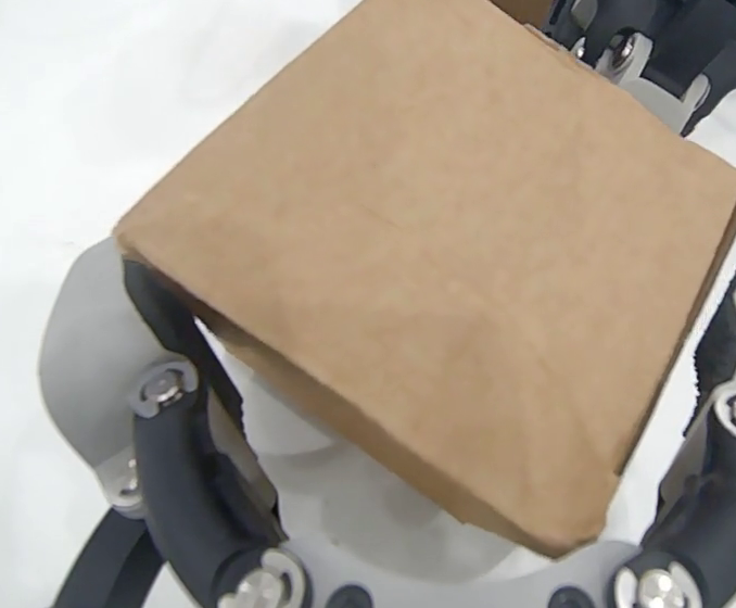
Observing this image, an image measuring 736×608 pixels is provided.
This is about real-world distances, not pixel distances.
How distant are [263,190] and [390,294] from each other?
29 millimetres

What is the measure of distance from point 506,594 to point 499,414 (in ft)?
0.099

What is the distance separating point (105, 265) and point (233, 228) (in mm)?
27

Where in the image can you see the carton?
(442, 251)

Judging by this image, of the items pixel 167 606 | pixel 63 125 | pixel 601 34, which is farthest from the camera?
pixel 63 125

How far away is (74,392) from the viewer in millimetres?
92

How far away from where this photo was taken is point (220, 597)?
0.066 metres

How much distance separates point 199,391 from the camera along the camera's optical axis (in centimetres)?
9.0

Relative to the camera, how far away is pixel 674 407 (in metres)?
0.156

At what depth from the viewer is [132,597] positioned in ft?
0.283

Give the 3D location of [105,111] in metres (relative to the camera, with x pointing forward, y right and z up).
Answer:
(0.174, -0.083, 0.061)

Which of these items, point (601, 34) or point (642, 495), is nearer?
point (601, 34)

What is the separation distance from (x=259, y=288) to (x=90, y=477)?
0.084m

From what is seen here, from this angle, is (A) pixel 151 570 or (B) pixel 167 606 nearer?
(A) pixel 151 570

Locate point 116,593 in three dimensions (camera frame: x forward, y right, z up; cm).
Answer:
(8.3, -3.5, -4.1)

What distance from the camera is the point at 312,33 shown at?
0.619 ft

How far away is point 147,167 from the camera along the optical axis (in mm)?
169

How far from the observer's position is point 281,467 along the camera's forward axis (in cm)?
14.6
